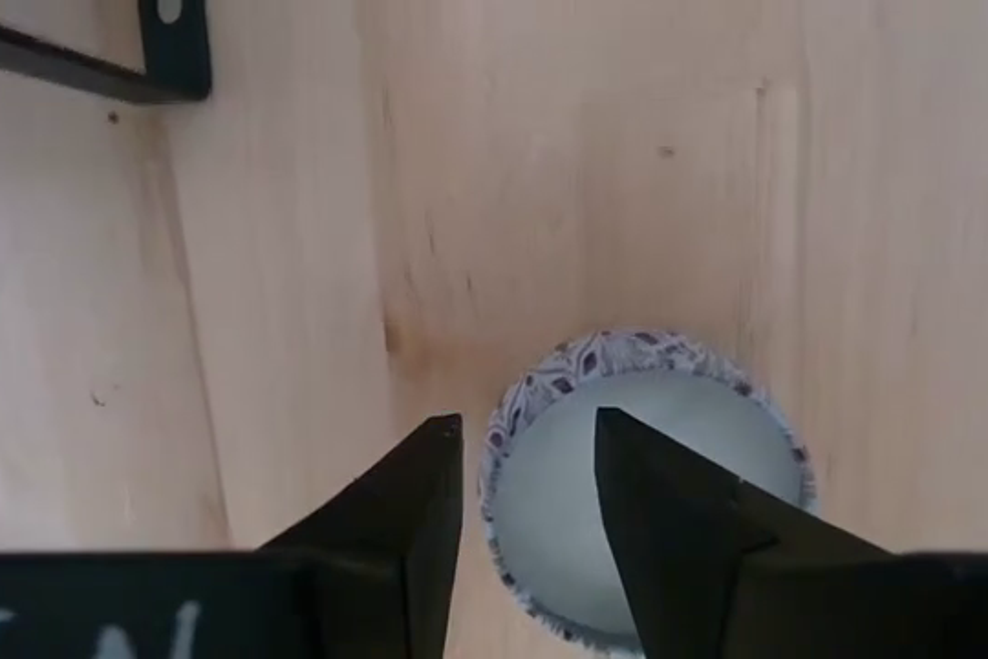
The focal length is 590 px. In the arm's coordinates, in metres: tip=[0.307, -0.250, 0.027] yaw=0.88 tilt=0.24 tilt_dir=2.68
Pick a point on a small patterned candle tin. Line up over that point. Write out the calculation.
Small patterned candle tin: pixel (551, 491)
Where the gripper would land: (533, 438)
Gap right in the picture ≈ 0.004 m
Gap up in the picture ≈ -0.011 m
Picture right, in the arm's axes = (cos(yaw), sin(yaw)) = (cos(0.88), sin(0.88)) = (0.637, 0.771)
Picture up, in the arm's axes = (-sin(yaw), cos(yaw)) = (-0.771, 0.637)
Move = gap right * picture right + gap up * picture up = 0.004 * (0.637, 0.771) + (-0.011) * (-0.771, 0.637) = (0.011, -0.004) m
New position = tip + move = (0.307, -0.250) + (0.011, -0.004) = (0.318, -0.254) m
Length of the move = sqrt(0.011^2 + (-0.004)^2) = 0.012 m
Lined up already (within 0.02 m)? 0.012 < 0.02, so yes
